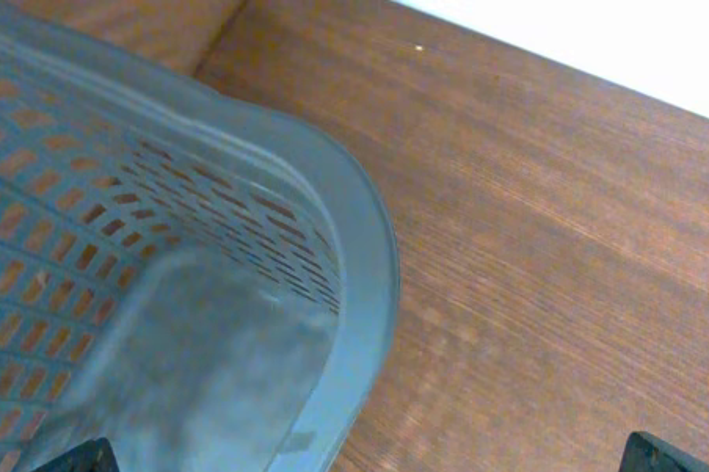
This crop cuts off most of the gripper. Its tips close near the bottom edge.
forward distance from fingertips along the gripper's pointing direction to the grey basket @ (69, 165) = 277 mm
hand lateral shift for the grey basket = 210 mm to the left
